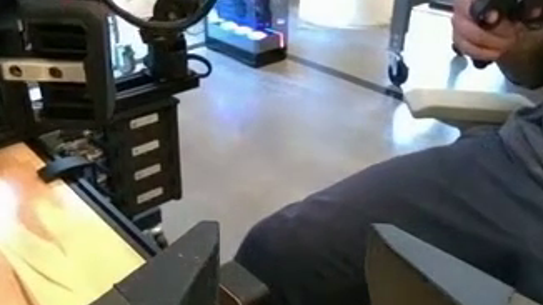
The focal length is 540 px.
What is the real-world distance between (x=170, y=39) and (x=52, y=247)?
404mm

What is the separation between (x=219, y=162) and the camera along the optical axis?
2237 mm

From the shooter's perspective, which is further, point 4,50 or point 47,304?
point 47,304

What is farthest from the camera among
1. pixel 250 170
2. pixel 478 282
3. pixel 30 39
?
pixel 250 170

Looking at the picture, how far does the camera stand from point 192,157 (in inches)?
89.51

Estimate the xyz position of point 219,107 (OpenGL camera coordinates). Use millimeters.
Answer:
(-272, 227, -2739)

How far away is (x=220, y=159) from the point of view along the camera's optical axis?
7.435 feet

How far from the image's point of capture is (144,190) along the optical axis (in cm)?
86.8

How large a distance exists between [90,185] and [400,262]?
1.921 feet

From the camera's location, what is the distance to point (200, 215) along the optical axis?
1895mm

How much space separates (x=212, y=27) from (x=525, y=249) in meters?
2.952

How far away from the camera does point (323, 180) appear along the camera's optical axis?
213.6 cm

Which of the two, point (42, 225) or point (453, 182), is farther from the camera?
point (453, 182)

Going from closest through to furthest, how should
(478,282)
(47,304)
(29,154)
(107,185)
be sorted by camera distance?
(478,282)
(47,304)
(29,154)
(107,185)

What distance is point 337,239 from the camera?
2.390ft

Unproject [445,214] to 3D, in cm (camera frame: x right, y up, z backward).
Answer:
(22.9, -8.2, -72.7)

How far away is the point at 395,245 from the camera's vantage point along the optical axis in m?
0.095

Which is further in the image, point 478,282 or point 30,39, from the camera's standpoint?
point 30,39

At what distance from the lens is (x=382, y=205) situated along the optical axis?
2.459ft

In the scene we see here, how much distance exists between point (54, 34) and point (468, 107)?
2.407 feet

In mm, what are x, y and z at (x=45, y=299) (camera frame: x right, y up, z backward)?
(-200, -130, -463)

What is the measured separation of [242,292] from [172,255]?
0.326m

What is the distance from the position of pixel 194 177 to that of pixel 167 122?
4.261 feet
